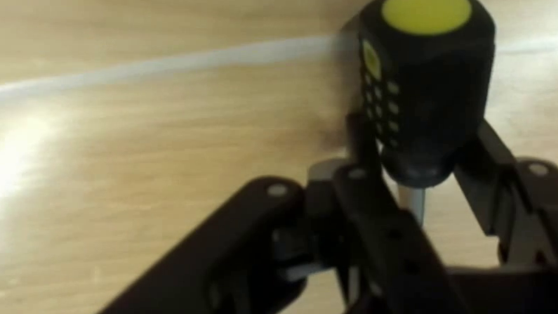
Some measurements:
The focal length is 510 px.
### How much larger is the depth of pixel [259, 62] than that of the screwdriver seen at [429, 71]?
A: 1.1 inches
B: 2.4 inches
A

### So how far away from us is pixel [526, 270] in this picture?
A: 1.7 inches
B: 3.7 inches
B

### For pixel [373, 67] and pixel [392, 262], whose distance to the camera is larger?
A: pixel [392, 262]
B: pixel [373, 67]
B

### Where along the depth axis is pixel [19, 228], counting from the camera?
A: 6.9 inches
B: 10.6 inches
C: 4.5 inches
A

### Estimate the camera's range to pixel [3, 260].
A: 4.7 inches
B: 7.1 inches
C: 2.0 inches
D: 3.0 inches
B

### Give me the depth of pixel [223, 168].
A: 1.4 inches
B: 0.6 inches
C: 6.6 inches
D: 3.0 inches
C

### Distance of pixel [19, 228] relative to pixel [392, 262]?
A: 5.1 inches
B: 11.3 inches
A

